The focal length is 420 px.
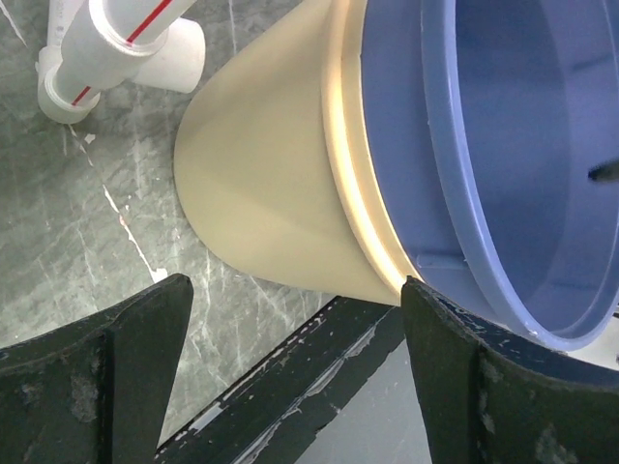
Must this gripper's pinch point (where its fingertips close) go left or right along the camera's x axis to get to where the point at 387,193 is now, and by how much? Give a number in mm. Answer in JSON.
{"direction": "right", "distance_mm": 38}

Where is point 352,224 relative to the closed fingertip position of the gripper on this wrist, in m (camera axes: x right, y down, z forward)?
(0.025, -0.022, 0.043)

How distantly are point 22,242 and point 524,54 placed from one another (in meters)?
0.387

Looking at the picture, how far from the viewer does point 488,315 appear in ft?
0.567

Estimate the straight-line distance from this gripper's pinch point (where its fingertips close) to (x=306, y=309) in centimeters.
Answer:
32.2

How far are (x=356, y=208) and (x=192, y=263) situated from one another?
0.773ft

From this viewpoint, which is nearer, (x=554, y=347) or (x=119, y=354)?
(x=119, y=354)

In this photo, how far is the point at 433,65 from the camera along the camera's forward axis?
135 mm

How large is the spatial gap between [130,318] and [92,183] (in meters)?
0.270

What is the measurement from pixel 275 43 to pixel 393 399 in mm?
469

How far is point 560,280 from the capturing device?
26.9cm

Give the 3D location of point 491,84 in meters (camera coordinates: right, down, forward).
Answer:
(0.139, -0.112, 0.316)

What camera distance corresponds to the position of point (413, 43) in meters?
0.146

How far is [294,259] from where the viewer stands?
0.888ft

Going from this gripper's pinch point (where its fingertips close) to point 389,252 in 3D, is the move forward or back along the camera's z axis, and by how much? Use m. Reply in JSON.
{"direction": "forward", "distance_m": 0.042}

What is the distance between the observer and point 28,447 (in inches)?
2.56

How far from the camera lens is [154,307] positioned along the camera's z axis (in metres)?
0.114

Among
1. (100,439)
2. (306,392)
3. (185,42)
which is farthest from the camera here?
(306,392)

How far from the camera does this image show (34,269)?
0.304 m

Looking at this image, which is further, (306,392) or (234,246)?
(306,392)

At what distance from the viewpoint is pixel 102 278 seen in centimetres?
33.3

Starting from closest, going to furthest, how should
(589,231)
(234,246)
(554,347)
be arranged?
(554,347)
(589,231)
(234,246)

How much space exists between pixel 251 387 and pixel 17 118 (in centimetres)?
30.6

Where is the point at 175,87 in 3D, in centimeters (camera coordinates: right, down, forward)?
(-7.1, -7.6, 22.1)

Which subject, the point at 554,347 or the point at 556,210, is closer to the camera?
the point at 554,347

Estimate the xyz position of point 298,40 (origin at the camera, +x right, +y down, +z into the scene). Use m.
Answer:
(-0.006, -0.098, 0.213)

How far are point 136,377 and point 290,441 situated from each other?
386mm
